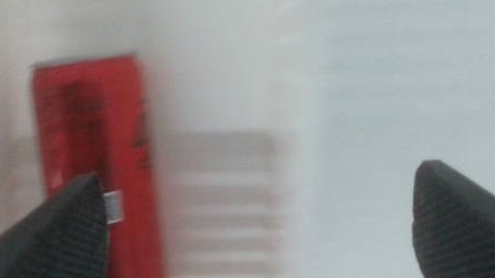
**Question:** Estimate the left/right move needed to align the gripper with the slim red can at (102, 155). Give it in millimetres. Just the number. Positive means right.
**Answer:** -69

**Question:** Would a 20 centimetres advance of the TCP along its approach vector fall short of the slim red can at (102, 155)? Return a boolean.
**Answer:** false

